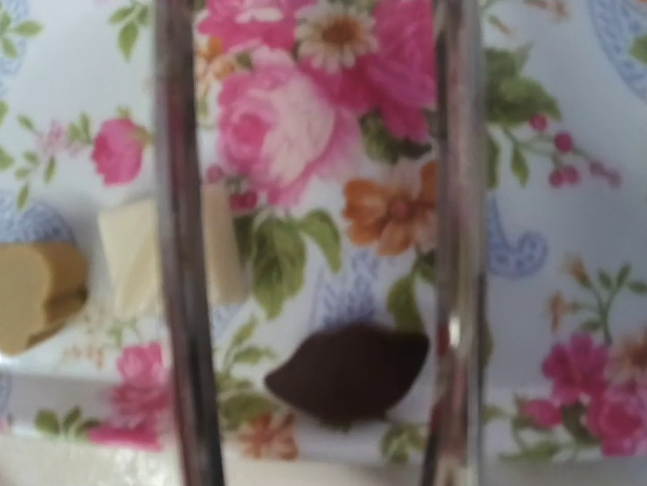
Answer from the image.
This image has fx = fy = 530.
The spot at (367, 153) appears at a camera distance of 4 in.
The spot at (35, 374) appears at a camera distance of 5 in.
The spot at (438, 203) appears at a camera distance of 4 in.
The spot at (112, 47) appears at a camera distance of 5 in.
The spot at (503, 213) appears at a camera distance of 4 in.
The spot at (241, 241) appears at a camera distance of 5 in.
